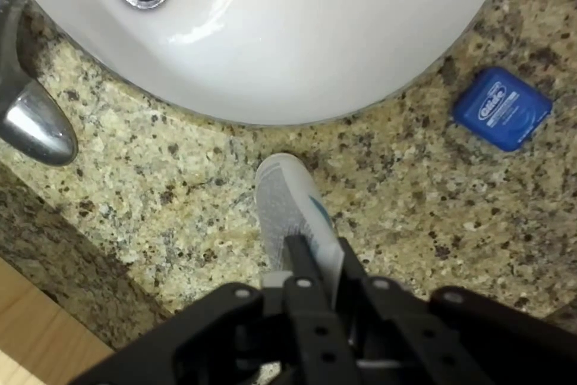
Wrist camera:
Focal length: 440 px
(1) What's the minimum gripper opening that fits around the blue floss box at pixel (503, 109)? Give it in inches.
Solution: 2.0 inches
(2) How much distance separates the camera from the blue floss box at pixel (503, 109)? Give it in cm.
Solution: 28.5 centimeters
